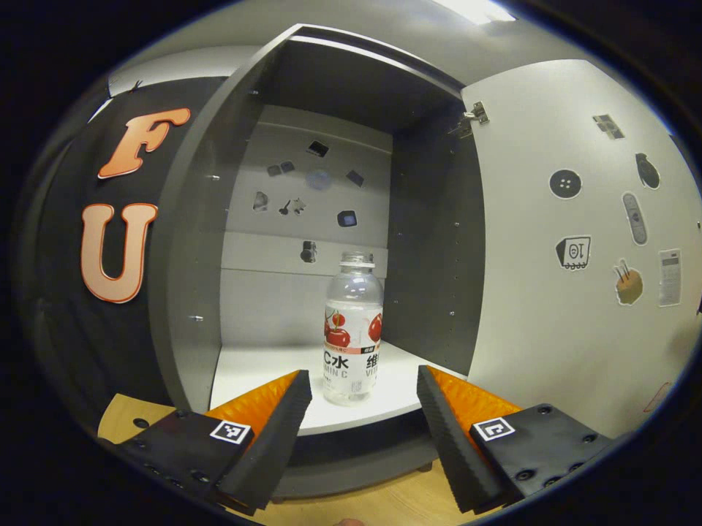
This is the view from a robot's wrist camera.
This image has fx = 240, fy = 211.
Operator: i need the depth for the spot at pixel (389,210)
Answer in a sentence.
Robot: The spot at pixel (389,210) appears at a camera distance of 22.3in.
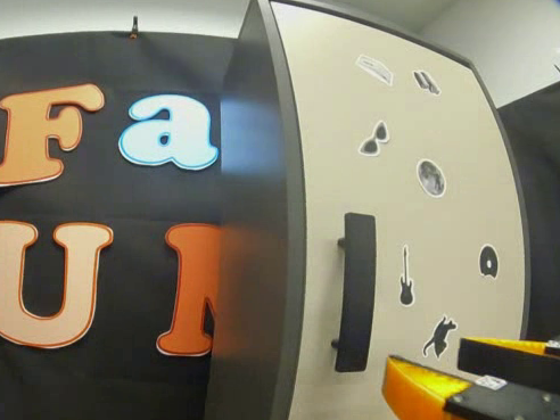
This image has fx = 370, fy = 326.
Operator: i need the depth for the spot at pixel (186,18)
Answer in a sentence.
Robot: The spot at pixel (186,18) appears at a camera distance of 41.0in.
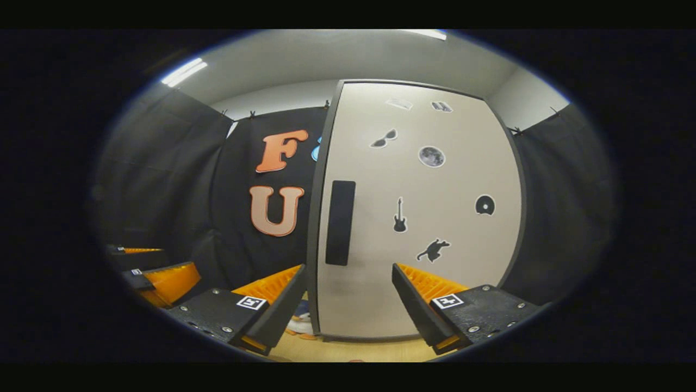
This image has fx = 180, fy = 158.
Operator: i need the depth for the spot at pixel (353,256)
Answer in a sentence.
Robot: The spot at pixel (353,256) appears at a camera distance of 9.9in.
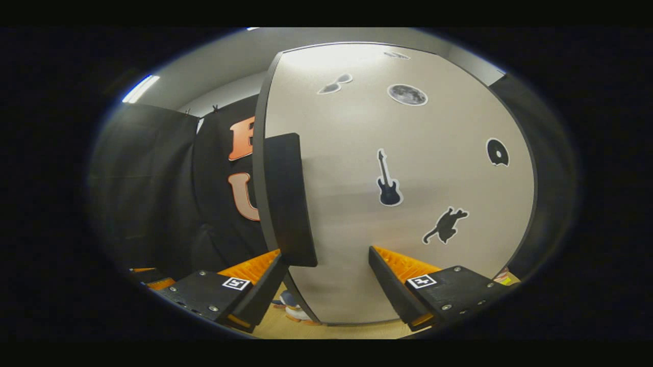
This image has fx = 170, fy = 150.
Operator: i need the depth for the spot at pixel (246,276)
Answer in a sentence.
Robot: The spot at pixel (246,276) appears at a camera distance of 3.4in.
